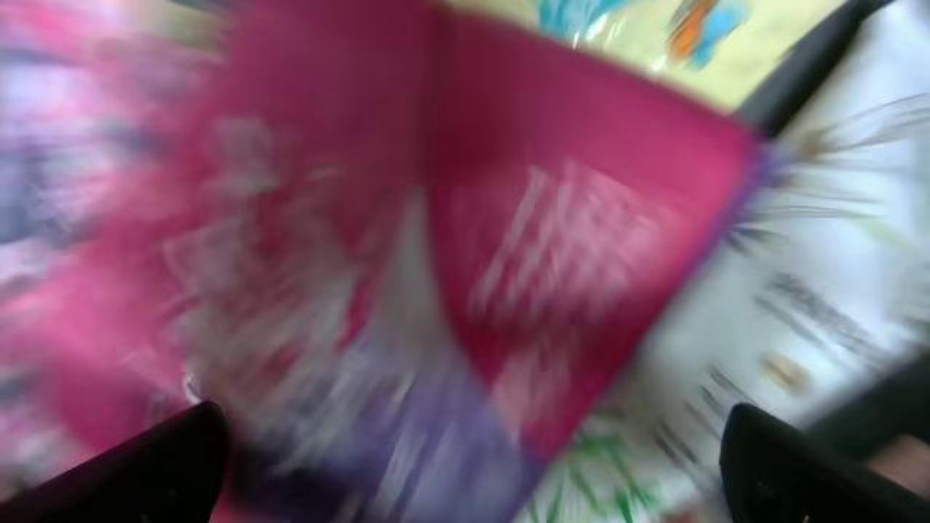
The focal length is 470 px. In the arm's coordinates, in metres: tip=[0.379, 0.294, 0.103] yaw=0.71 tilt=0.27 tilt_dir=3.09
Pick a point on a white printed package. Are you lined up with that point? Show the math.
White printed package: pixel (814, 320)
Going straight down, the gripper lands at: (482, 373)
Offset right in the picture ≈ 0.082 m
Offset up in the picture ≈ 0.013 m
Picture right, in the arm's axes = (cos(yaw), sin(yaw)) = (cos(0.71), sin(0.71)) = (0.758, 0.652)
Picture up, in the arm's axes = (-sin(yaw), cos(yaw)) = (-0.652, 0.758)
Move = offset right × picture right + offset up × picture up = 0.082 × (0.758, 0.652) + 0.013 × (-0.652, 0.758) = (0.054, 0.063) m
Goal = tip + move = (0.379, 0.294) + (0.054, 0.063) = (0.433, 0.357) m
Distance to move = √(0.054² + 0.063²) = 0.083 m
Lined up (within 0.02 m)? 0.083 ≥ 0.02, so no
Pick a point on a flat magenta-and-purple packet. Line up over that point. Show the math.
Flat magenta-and-purple packet: pixel (436, 291)
Going straight down, the gripper lands at: (482, 373)
Offset right in the picture ≈ -0.013 m
Offset up in the picture ≈ 0.020 m
Picture right, in the arm's axes = (cos(yaw), sin(yaw)) = (cos(0.71), sin(0.71)) = (0.758, 0.652)
Picture up, in the arm's axes = (-sin(yaw), cos(yaw)) = (-0.652, 0.758)
Move = offset right × picture right + offset up × picture up = -0.013 × (0.758, 0.652) + 0.020 × (-0.652, 0.758) = (-0.023, 0.007) m
Goal = tip + move = (0.379, 0.294) + (-0.023, 0.007) = (0.356, 0.301) m
Distance to move = √((-0.023)² + 0.007²) = 0.024 m
Lined up before moving (within 0.02 m)? 0.024 ≥ 0.02, so no
